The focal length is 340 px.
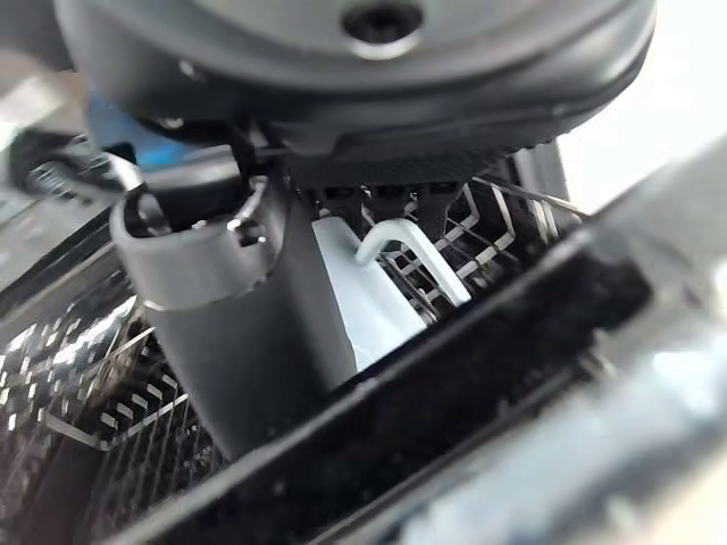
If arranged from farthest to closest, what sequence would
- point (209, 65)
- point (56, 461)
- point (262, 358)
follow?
point (56, 461) → point (262, 358) → point (209, 65)

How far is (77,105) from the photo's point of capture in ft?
0.52

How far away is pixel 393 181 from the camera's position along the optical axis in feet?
0.26

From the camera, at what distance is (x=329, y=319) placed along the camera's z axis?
0.252ft

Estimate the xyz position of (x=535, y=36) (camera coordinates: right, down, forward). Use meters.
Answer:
(0.022, -0.032, 0.044)

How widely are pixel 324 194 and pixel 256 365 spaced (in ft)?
0.18

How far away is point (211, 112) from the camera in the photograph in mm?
51

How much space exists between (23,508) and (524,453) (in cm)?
41.8

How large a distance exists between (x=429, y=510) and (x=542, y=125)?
6.2 cm

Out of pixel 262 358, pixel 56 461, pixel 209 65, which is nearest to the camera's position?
pixel 209 65

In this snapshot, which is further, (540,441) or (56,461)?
(56,461)

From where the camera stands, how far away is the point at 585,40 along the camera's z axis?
4.4cm

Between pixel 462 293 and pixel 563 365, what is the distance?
6.8cm

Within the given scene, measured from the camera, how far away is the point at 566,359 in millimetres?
53

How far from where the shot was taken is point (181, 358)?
0.07 meters

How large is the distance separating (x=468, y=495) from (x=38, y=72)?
0.572 ft

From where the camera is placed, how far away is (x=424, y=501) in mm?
49

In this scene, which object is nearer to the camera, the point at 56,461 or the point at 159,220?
the point at 159,220

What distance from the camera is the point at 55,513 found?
0.29 metres

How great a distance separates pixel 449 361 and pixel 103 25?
65mm

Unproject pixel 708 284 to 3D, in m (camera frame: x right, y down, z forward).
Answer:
(0.053, 0.000, 0.051)

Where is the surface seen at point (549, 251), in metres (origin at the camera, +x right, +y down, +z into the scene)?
(0.035, -0.006, 0.063)

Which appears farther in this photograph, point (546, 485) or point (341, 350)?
point (341, 350)
